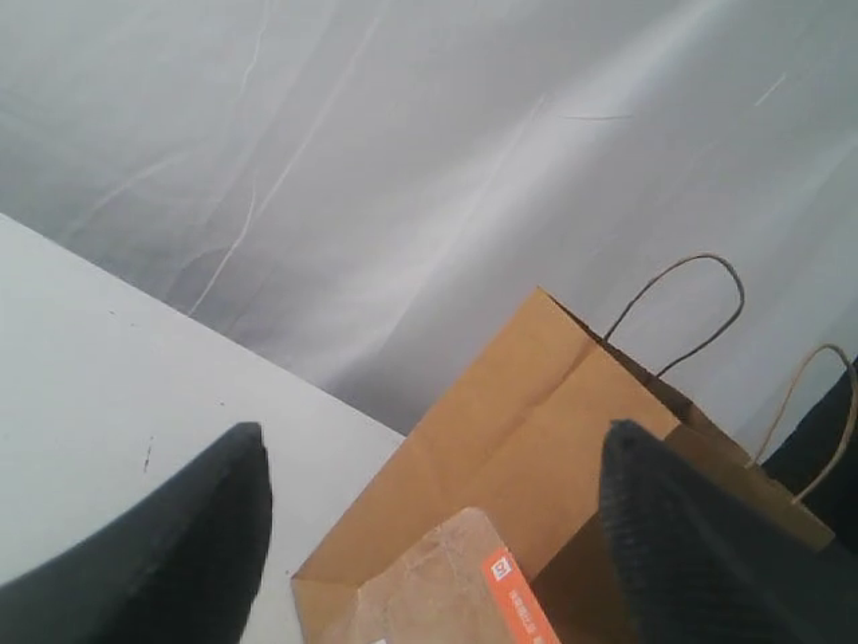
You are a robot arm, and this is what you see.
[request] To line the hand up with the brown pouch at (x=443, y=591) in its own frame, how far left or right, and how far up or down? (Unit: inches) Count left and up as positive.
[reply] [-0.2, -6.3]
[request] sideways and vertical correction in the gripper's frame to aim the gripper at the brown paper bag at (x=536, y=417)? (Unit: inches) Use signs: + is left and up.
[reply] [-2.3, -4.8]
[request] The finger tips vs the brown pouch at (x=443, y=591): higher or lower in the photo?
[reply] higher
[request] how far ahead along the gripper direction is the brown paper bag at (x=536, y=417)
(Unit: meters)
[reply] 0.218
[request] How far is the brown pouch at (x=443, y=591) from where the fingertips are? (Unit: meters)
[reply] 0.208
